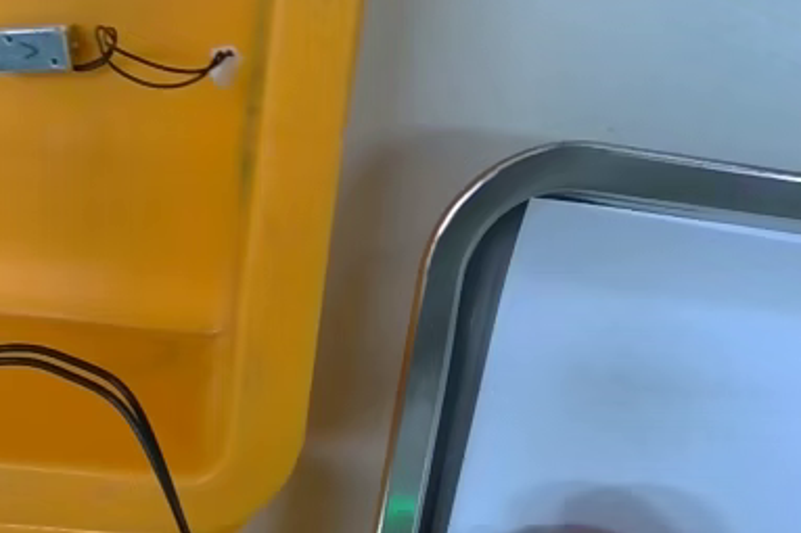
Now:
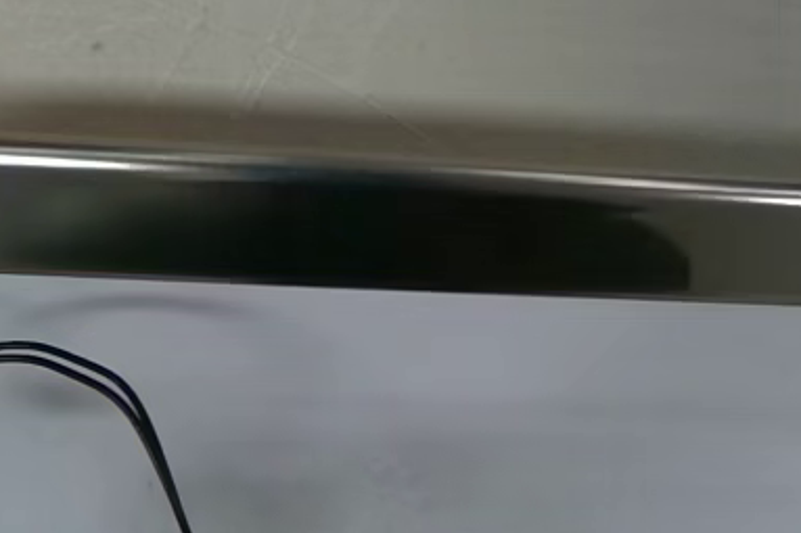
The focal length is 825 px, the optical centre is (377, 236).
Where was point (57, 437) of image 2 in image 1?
[545, 303]
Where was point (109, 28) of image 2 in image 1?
[616, 120]
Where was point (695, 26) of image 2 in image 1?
out of view
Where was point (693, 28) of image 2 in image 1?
out of view
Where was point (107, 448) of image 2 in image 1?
[565, 310]
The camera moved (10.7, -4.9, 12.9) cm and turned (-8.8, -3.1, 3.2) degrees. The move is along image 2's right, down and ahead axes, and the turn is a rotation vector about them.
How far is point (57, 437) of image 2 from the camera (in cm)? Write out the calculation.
Same point in image 1: (545, 303)
Lens distortion: small
Without the rotation = (545, 303) rotated by (8.8, 3.1, -3.2) degrees = (592, 165)
Disparity in x = 592 − 57 = 535 px
Pixels from centre = 592 − 377 = 215 px
Depth = (focal length × move right − pixels from centre × move ahead) ÷ disparity = (825 × 10.7 − 215 × 12.9) ÷ 535 = (8827.5 − 2773.5) ÷ 535 = 6054 ÷ 535 = 11.3 cm
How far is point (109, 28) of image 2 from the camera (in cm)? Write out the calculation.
Same point in image 1: (616, 120)
Lens distortion: small
Without the rotation = (616, 120) rotated by (8.8, 3.1, -3.2) degrees = (664, -32)
Disparity in x = 664 − 109 = 555 px
Pixels from centre = 664 − 377 = 287 px
Depth = (focal length × move right − pixels from centre × move ahead) ÷ disparity = (825 × 10.7 − 287 × 12.9) ÷ 555 = (8827.5 − 3702.3) ÷ 555 = 5125.2 ÷ 555 = 9.2 cm
